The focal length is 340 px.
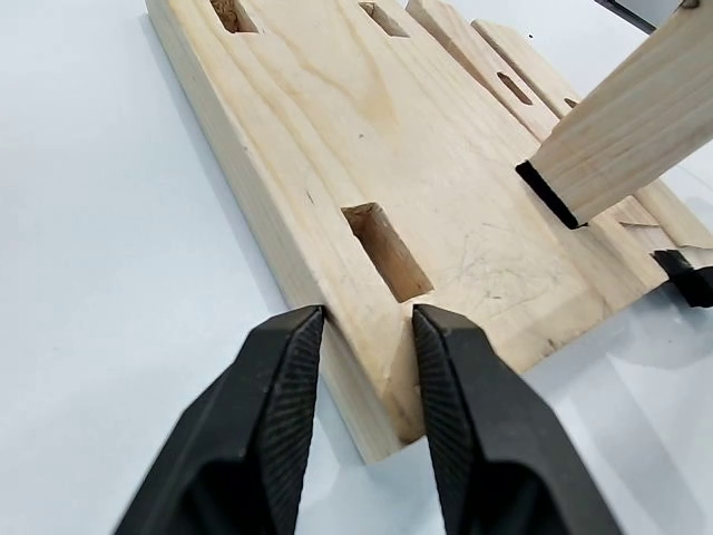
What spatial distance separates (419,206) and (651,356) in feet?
0.461

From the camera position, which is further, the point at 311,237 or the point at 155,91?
the point at 155,91

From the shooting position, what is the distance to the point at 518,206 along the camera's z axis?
135 mm

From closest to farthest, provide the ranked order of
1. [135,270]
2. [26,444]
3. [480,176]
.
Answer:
[26,444] → [135,270] → [480,176]

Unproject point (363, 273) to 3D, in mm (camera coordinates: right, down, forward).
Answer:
(0, -6, 98)

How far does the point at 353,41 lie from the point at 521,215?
0.114 meters

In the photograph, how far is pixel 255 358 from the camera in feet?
0.217

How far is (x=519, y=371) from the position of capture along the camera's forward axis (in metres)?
0.099

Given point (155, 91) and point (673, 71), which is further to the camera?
point (155, 91)

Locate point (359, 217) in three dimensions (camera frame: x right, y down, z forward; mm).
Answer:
(-1, -25, 113)

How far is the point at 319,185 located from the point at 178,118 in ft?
0.295

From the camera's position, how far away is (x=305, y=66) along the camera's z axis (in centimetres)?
13.9

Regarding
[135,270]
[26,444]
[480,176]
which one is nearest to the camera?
[26,444]

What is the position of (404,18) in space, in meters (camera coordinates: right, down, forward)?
(0.023, -0.156, 0.192)

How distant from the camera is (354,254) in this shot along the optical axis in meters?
0.101

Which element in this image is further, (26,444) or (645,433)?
(645,433)

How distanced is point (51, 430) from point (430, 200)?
13.4cm

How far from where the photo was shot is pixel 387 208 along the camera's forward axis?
0.371 feet

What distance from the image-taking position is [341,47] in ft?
0.505

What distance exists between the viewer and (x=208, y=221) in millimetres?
130

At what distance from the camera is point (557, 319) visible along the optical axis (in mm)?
113

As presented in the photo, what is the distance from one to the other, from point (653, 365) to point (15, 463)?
0.240 metres

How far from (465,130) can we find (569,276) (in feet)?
0.255
